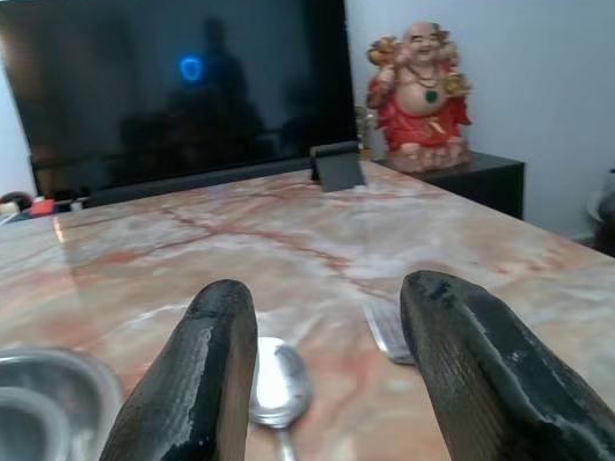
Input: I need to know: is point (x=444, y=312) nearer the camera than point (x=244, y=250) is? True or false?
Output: True
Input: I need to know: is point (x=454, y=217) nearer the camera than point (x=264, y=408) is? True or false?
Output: False
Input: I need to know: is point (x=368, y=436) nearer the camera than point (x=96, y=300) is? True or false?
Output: True
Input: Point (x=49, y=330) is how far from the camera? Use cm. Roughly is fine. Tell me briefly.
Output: The z-distance from the camera to point (x=49, y=330) is 36 cm.
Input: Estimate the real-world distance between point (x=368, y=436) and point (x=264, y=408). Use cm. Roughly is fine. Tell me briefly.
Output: The estimated distance from point (x=264, y=408) to point (x=368, y=436) is 5 cm.
